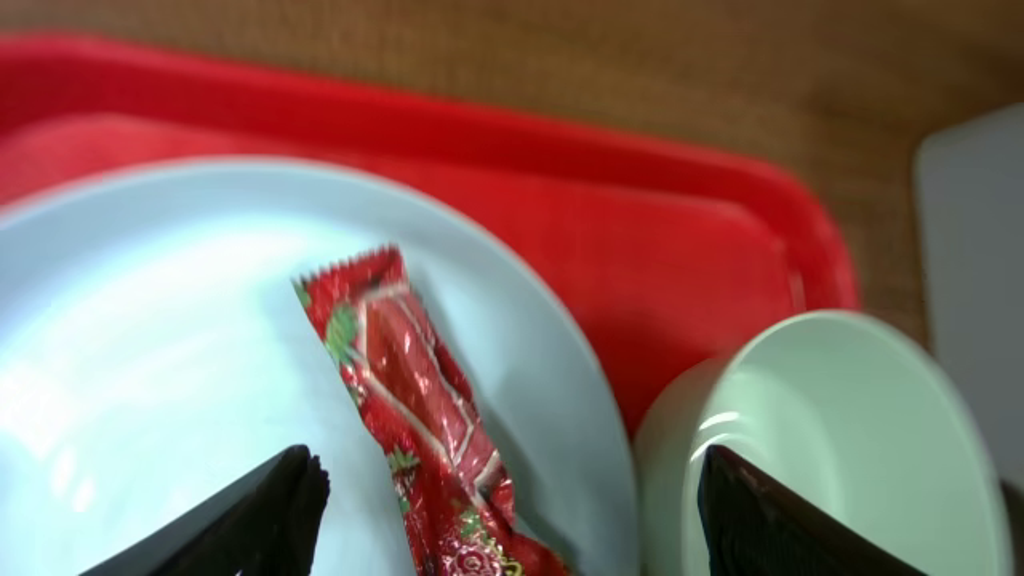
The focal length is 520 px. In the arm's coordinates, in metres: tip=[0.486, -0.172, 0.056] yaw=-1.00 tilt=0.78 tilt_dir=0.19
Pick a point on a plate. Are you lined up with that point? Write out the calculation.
Plate: pixel (168, 376)
Where the gripper would land, going straight down: (457, 459)
Gap right in the picture ≈ -0.069 m
Gap up in the picture ≈ 0.019 m
Picture right, in the arm's axes = (cos(yaw), sin(yaw)) = (cos(-1.00), sin(-1.00)) = (0.540, -0.841)
Picture up, in the arm's axes = (-sin(yaw), cos(yaw)) = (0.841, 0.540)
Move = gap right × picture right + gap up × picture up = -0.069 × (0.540, -0.841) + 0.019 × (0.841, 0.540) = (-0.021, 0.068) m
New position = tip + move = (0.486, -0.172) + (-0.021, 0.068) = (0.465, -0.104) m
Distance to move = √((-0.021)² + 0.068²) = 0.071 m
Lined up (within 0.02 m)? 0.071 ≥ 0.02, so no
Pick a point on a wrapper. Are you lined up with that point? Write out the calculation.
Wrapper: pixel (404, 378)
Where the gripper would land, going straight down: (457, 459)
Gap right in the picture ≈ -0.014 m
Gap up in the picture ≈ 0.020 m
Picture right, in the arm's axes = (cos(yaw), sin(yaw)) = (cos(-1.00), sin(-1.00)) = (0.540, -0.841)
Picture up, in the arm's axes = (-sin(yaw), cos(yaw)) = (0.841, 0.540)
Move = gap right × picture right + gap up × picture up = -0.014 × (0.540, -0.841) + 0.020 × (0.841, 0.540) = (0.009, 0.023) m
New position = tip + move = (0.486, -0.172) + (0.009, 0.023) = (0.495, -0.149) m
Distance to move = √(0.009² + 0.023²) = 0.025 m
Lined up (within 0.02 m)? 0.025 ≥ 0.02, so no
